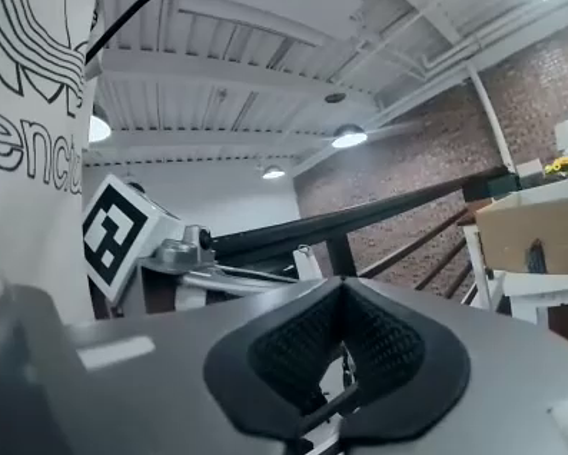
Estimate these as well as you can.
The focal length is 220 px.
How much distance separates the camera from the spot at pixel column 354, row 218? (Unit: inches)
Roughly 25 inches.
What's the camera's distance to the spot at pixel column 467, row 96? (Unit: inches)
74 inches, roughly.
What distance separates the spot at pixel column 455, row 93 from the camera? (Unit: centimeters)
Roughly 201 centimeters.
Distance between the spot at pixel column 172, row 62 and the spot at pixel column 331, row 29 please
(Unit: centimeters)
It comes to 170 centimeters.
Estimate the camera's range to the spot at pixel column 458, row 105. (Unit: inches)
Roughly 80 inches.
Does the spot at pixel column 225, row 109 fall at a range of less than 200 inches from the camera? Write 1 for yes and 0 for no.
1
